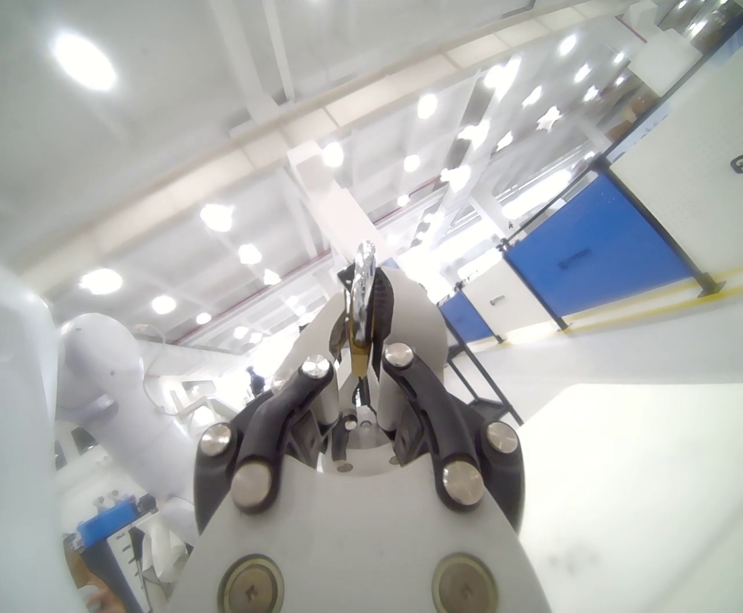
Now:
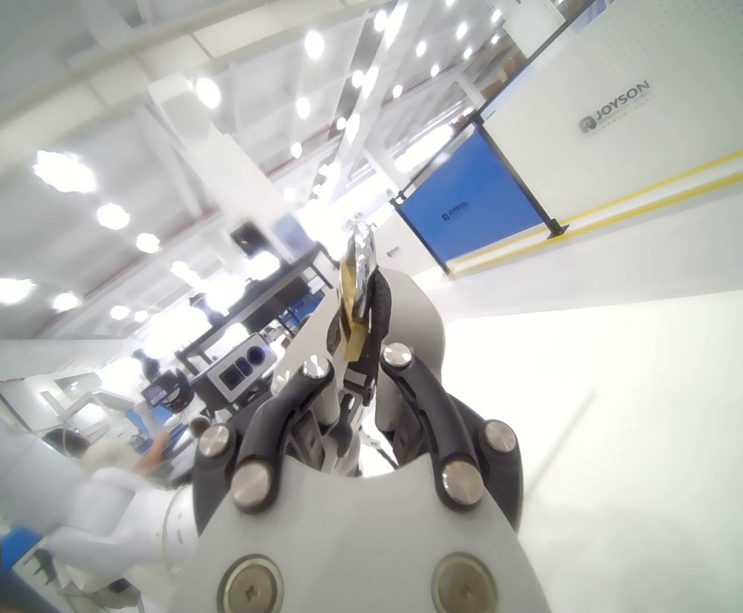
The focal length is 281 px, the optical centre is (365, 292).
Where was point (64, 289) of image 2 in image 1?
[203, 309]
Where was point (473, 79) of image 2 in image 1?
[596, 121]
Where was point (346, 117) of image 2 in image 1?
[451, 169]
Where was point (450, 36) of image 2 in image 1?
[567, 82]
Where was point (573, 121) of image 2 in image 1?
[723, 161]
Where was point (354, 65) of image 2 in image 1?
[465, 120]
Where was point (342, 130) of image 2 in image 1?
[447, 181]
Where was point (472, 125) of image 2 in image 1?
[596, 169]
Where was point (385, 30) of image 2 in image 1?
[496, 86]
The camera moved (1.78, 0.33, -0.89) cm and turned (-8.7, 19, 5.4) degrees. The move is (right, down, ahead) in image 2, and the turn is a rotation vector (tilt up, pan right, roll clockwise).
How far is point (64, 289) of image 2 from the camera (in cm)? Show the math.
Match in image 1: (203, 309)
Lens distortion: too large to triangulate
Estimated depth ≈ 337.4 cm
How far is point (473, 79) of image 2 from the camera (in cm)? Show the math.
Match in image 1: (596, 121)
Lens distortion: too large to triangulate
Estimated depth ≈ 480.5 cm
